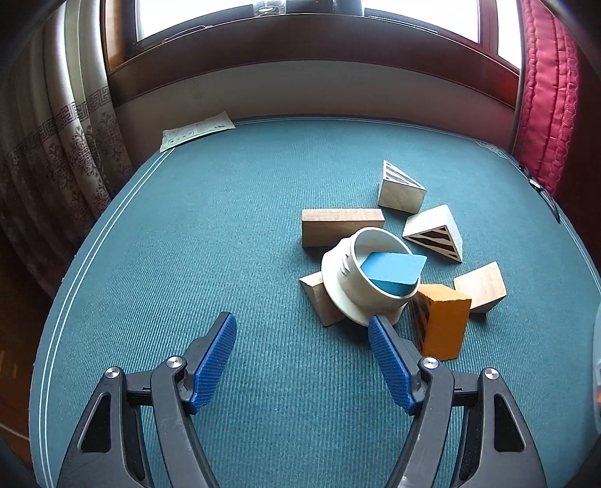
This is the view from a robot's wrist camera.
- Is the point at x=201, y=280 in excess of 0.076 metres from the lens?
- yes
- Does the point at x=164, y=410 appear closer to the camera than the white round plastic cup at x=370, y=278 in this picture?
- yes
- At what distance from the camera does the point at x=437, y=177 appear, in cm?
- 24.9 centimetres
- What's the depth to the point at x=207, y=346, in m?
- 0.083 metres
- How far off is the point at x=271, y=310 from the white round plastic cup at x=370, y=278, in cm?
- 6.5 centimetres
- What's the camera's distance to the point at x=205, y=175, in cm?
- 25.9 centimetres
